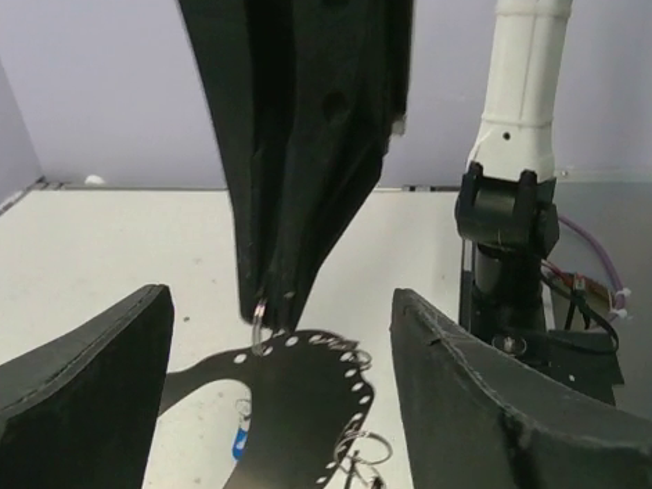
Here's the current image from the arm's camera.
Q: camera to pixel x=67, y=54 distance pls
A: About 92.1 cm.
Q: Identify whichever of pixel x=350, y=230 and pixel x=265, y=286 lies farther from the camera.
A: Pixel x=350, y=230.
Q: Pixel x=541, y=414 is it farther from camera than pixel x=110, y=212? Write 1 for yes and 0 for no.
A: 0
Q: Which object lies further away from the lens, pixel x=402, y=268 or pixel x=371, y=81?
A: Pixel x=402, y=268.
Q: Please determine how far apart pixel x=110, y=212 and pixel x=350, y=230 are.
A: About 37.7 cm.
